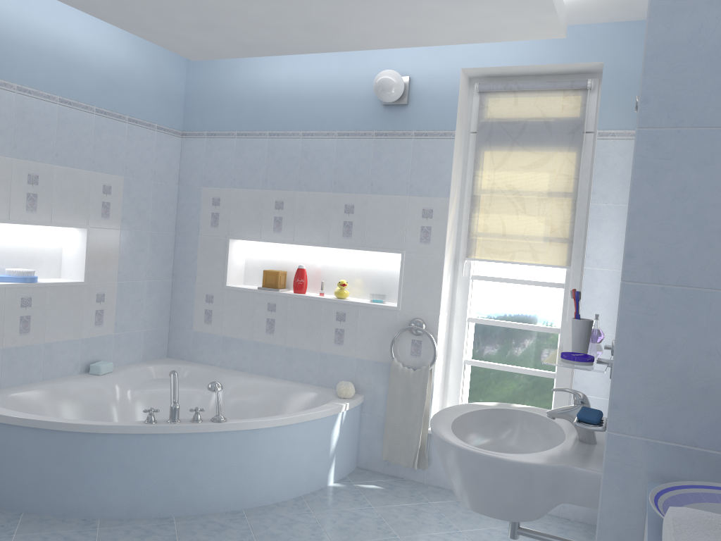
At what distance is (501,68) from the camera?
11.4 ft

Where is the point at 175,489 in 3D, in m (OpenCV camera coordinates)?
(-0.88, 1.04, 2.97)

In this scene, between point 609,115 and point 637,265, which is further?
point 609,115

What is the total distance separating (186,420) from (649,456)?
2243 millimetres

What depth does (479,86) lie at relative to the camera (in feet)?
11.9

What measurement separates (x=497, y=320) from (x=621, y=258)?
79cm

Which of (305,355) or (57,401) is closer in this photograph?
(57,401)

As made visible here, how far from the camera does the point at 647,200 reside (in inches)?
52.9

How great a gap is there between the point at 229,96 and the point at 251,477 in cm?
248

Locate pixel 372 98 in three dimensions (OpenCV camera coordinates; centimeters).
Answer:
(7, -104, 376)

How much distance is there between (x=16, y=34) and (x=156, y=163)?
116cm

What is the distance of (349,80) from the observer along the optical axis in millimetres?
3830

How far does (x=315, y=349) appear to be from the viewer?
394 centimetres

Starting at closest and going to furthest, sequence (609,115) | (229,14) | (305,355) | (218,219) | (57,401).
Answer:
(229,14)
(609,115)
(57,401)
(305,355)
(218,219)

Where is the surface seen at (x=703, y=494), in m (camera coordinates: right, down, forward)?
(0.63, 0.41, 1.16)

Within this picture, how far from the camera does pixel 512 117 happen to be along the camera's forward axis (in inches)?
141

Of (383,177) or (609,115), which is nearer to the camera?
(609,115)

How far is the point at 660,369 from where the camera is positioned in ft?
4.38

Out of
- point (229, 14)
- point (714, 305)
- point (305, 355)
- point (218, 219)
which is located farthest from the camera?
point (218, 219)

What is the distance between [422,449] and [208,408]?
1.37 m

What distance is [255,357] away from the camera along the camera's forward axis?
413 cm

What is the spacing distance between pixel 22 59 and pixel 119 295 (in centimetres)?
148

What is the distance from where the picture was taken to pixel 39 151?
338 cm
